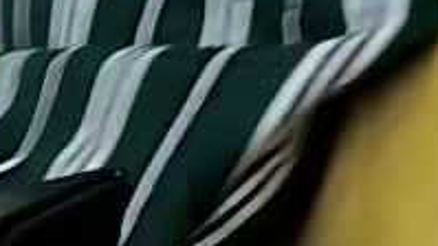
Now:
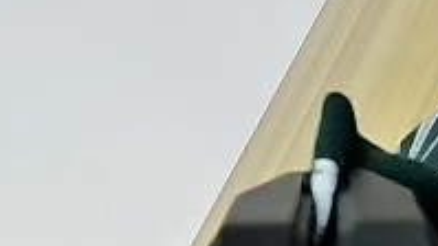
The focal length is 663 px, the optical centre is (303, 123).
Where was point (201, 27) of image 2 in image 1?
out of view
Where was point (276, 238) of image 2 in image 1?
on the gripper
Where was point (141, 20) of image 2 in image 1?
out of view
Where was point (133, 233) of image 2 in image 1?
out of view
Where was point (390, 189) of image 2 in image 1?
on the gripper
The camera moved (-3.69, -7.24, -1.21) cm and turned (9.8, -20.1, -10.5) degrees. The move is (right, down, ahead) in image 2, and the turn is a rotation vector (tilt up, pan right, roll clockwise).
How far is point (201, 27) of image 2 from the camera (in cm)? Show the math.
Match in image 1: out of view, so can't triangulate
Depth ~ 79.8 cm
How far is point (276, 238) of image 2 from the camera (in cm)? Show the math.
Match in image 1: it moves with the camera, so can't triangulate
Depth ~ 7.7 cm
